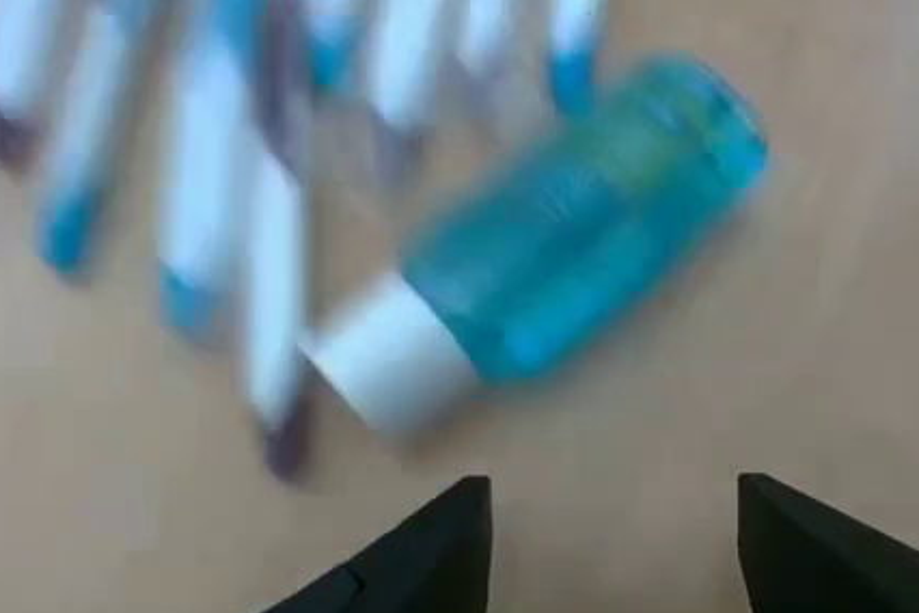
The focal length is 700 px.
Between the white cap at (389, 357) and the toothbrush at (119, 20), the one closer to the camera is the white cap.
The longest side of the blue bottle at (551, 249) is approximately nine centimetres.
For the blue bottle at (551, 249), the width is four centimetres.
